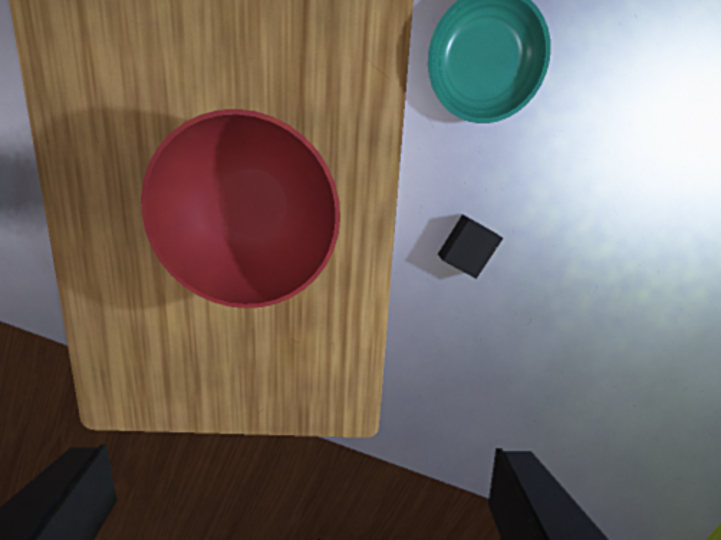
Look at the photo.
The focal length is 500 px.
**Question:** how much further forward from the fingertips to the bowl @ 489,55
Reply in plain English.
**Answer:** 26.5 cm in the pointing direction.

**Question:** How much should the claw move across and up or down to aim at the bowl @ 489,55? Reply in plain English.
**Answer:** 10.5 cm right and 11.9 cm up, then it's aligned.

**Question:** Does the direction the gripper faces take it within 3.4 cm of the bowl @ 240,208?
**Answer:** no

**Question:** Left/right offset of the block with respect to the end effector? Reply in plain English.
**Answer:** Approximately 10.0 cm right.

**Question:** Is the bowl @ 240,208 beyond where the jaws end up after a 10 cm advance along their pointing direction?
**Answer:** yes

